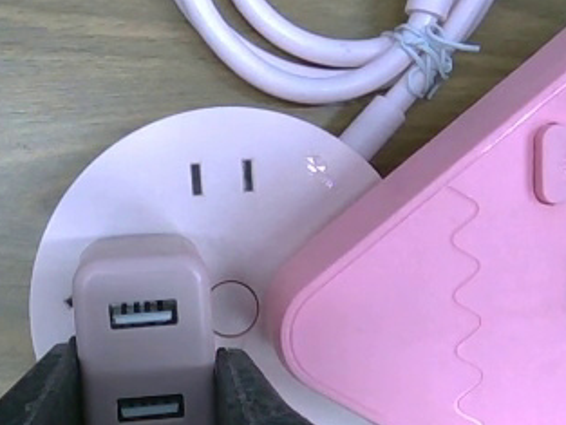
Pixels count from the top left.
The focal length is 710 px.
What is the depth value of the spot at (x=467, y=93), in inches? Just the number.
8.6
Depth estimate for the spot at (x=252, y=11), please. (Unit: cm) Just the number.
19.7
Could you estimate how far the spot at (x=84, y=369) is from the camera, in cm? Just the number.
12.5
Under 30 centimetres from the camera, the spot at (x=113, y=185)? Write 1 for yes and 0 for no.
1
